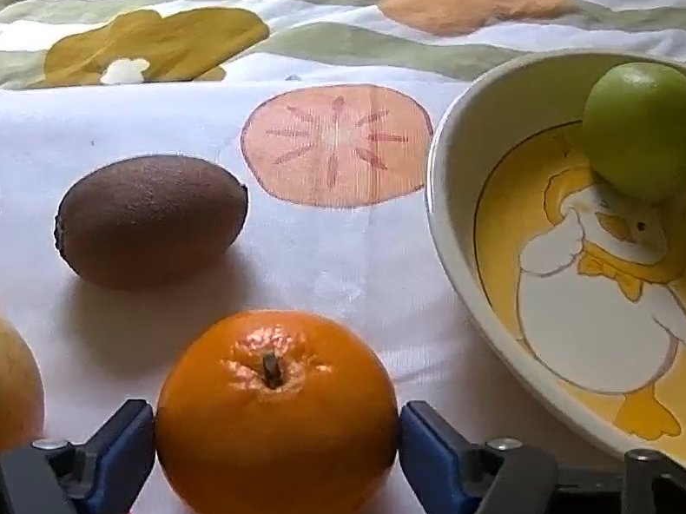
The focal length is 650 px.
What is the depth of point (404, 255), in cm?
22.7
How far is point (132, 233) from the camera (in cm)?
20.9
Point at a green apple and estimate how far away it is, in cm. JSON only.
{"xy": [646, 128], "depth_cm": 20.5}
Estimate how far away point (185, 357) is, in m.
0.137
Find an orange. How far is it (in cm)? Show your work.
Pixel: (280, 410)
Edges: (156, 427), (397, 427)
Size in the image = 397 - 156 = 241 px
Physical size ≈ 4.9 cm
Distance = focal length · physical size / size in the image = 650 · 4.9 / 241 = 13.2 cm
